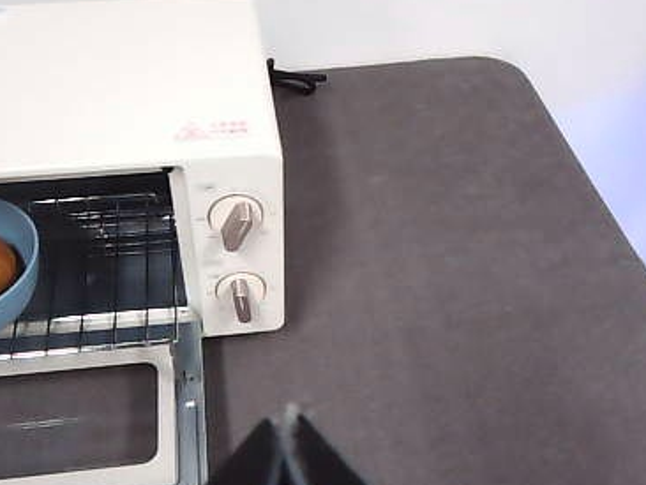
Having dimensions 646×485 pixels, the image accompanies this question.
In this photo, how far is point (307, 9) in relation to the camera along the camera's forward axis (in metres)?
0.886

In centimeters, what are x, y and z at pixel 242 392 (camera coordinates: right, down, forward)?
(-6.3, 11.8, 61.4)

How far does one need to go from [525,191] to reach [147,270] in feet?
1.263

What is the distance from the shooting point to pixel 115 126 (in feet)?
1.682

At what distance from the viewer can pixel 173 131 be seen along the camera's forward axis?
51.0 centimetres

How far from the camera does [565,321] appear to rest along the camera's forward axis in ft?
2.236

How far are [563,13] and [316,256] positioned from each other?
1.517 feet

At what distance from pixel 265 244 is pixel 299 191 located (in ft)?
0.772

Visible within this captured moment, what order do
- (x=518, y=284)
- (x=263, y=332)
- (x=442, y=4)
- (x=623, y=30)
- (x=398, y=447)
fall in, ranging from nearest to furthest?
(x=398, y=447), (x=263, y=332), (x=518, y=284), (x=442, y=4), (x=623, y=30)

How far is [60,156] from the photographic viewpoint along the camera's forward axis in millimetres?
488

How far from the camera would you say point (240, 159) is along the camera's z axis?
49.8 centimetres

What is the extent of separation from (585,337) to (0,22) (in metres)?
0.525

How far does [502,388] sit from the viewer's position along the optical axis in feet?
2.061

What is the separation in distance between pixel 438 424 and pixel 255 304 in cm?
16.7

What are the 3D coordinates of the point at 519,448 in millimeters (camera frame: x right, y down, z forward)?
(146, 153, 591)

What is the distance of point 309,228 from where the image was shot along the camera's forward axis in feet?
2.452

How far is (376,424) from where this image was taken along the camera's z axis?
0.600 meters

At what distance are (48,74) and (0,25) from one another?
0.079 meters

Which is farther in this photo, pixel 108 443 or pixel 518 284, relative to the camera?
pixel 518 284

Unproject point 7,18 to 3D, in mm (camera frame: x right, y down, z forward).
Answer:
(-237, -169, 602)

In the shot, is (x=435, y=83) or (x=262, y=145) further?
(x=435, y=83)

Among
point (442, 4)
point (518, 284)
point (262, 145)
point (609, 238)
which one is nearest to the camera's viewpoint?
point (262, 145)
